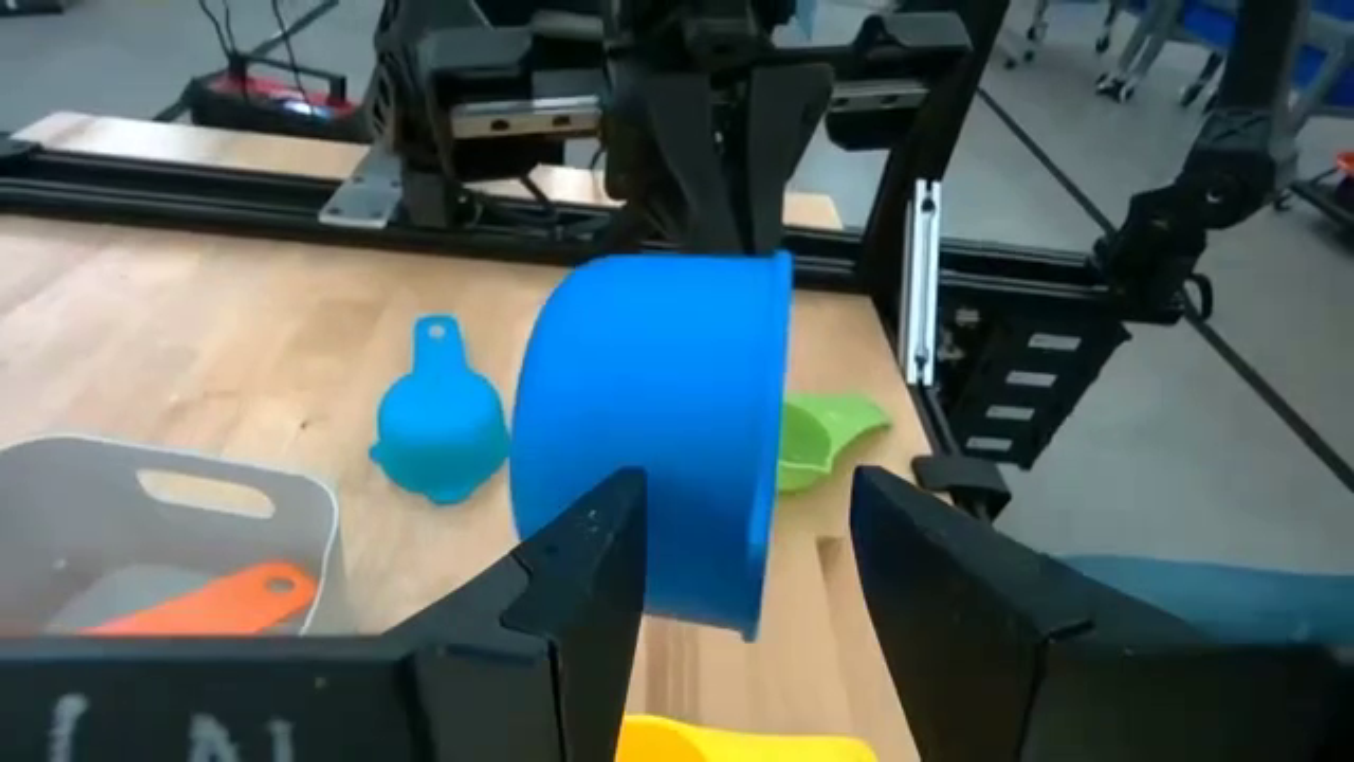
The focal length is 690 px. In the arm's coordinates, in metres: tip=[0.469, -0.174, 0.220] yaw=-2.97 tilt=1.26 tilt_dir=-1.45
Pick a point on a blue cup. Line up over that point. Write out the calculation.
Blue cup: at (650, 384)
Spot straight below the gripper: (728, 564)
Error right in the image ≈ -0.016 m
Error up in the image ≈ 0.022 m
Image right, in the arm's axes = (cos(yaw), sin(yaw)) = (cos(-2.97), sin(-2.97)) = (-0.985, -0.171)
Image up, in the arm's axes = (-sin(yaw), cos(yaw)) = (0.171, -0.985)
Move = error right × image right + error up × image up = -0.016 × (-0.985, -0.171) + 0.022 × (0.171, -0.985) = (0.020, -0.019) m
New position = tip + move = (0.469, -0.174) + (0.020, -0.019) = (0.489, -0.193) m
Length of the move = √(0.020² + (-0.019)²) = 0.028 m
Lined up before moving (within 0.02 m)? 0.028 ≥ 0.02, so no
